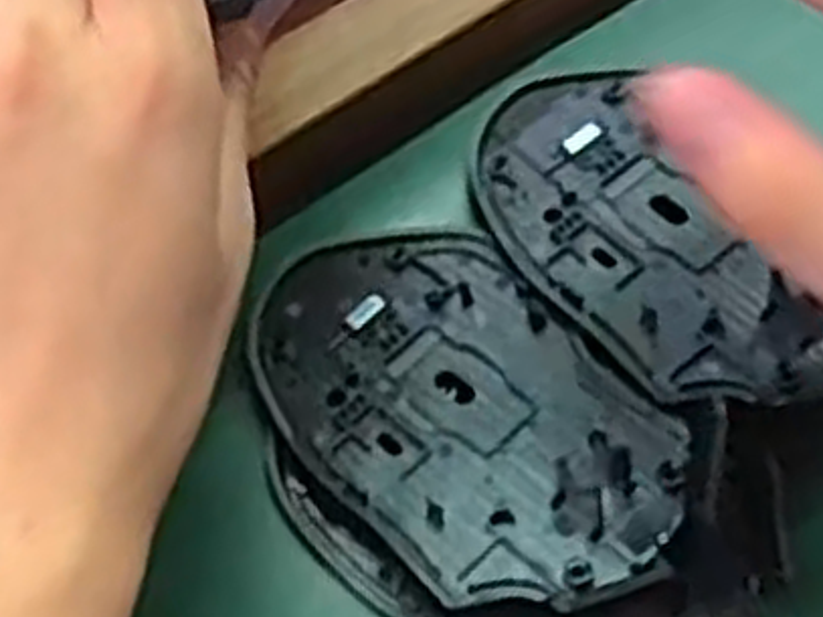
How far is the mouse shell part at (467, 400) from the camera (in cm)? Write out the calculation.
Edges: (295, 261), (649, 584)
Actual size ≈ 11.1 cm
Apparent size = √((649 - 295)² + (584 - 261)²) = 479 px
Focal length ≈ 1460 px
Distance from the camera = focal length × actual size / apparent size = 1460 × 11.1 / 479 = 33.8 cm
